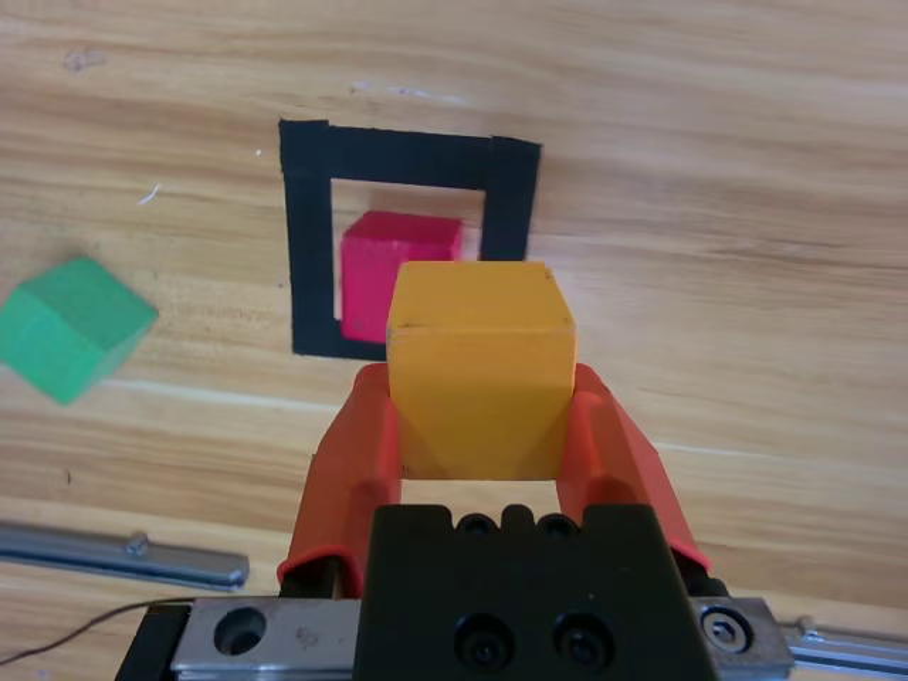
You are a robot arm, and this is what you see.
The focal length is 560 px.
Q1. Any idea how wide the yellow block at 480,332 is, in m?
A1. approx. 0.04 metres

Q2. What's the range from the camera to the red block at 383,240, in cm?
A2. approx. 19 centimetres

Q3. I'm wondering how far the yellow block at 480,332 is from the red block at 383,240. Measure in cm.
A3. approx. 9 centimetres

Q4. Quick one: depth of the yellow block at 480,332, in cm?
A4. approx. 12 centimetres

